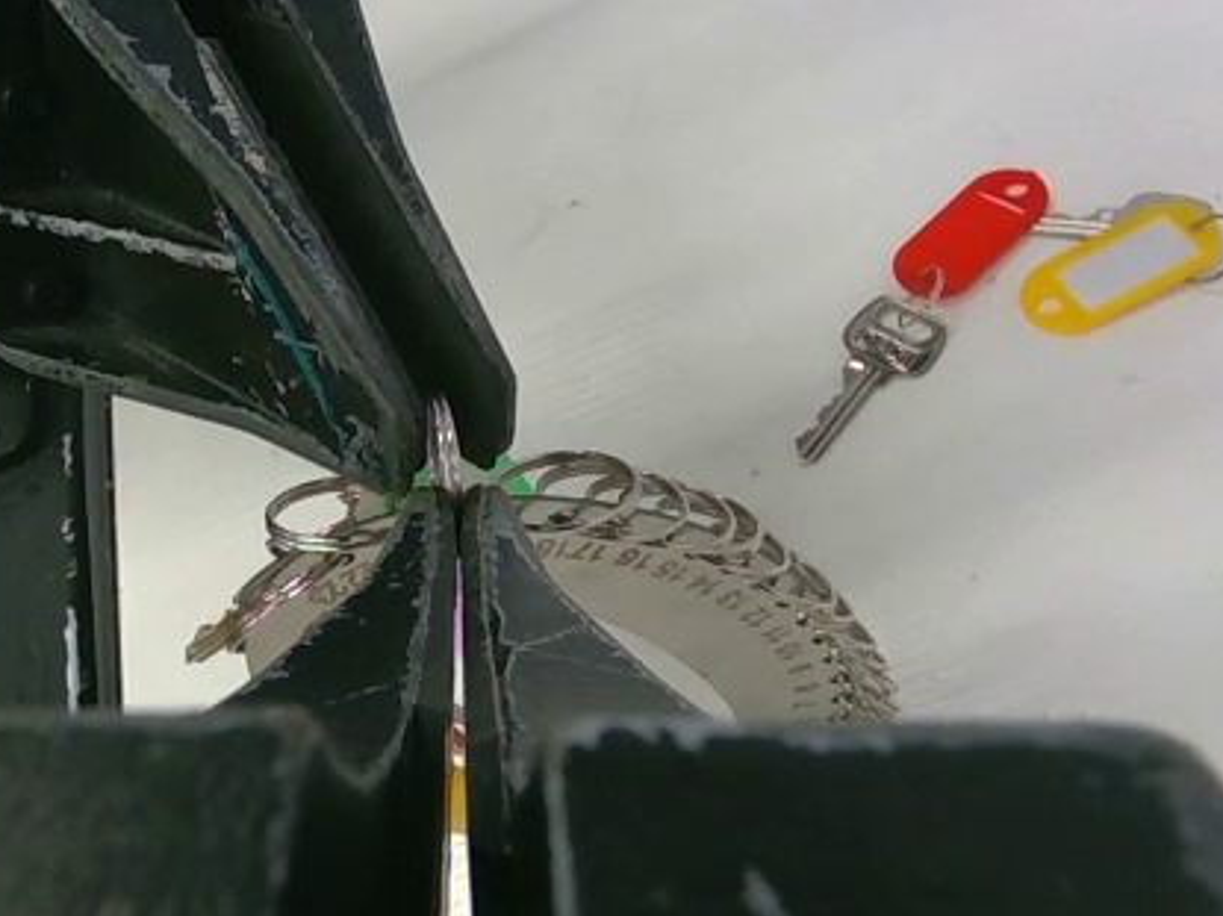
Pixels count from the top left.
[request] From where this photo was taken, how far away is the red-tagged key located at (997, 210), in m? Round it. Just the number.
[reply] 0.31
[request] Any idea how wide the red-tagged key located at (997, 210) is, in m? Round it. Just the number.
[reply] 0.02
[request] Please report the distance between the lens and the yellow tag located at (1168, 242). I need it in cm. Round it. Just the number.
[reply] 28
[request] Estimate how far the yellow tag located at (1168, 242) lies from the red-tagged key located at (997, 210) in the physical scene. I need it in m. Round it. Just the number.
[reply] 0.04
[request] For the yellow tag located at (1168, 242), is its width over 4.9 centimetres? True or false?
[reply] false
